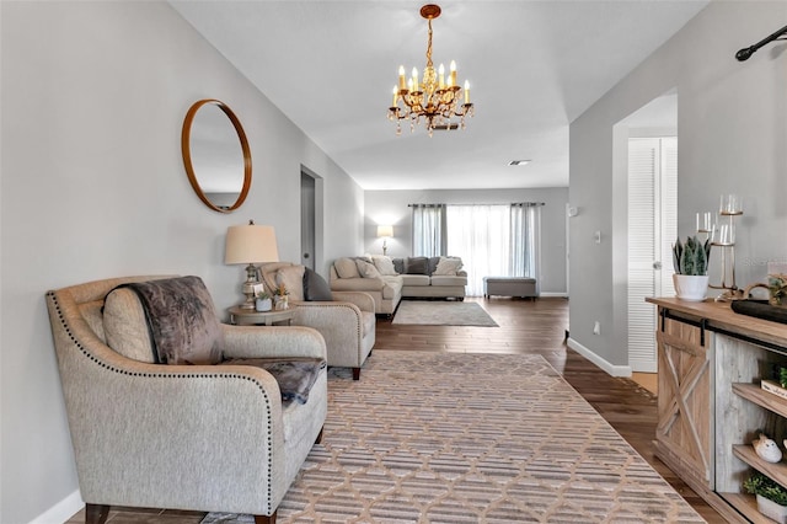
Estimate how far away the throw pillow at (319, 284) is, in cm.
361.4
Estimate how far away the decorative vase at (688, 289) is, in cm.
189.1
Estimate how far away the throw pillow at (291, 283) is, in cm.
346.7
